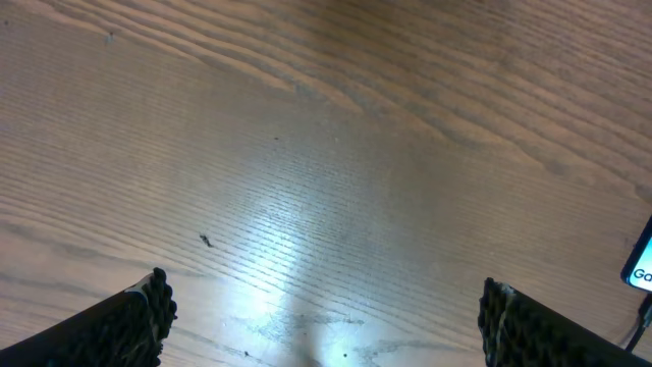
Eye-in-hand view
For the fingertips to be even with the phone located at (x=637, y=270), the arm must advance 15.6 cm.
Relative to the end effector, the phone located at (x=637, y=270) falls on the right.
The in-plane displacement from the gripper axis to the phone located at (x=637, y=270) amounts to 27.3 cm right and 12.4 cm down.
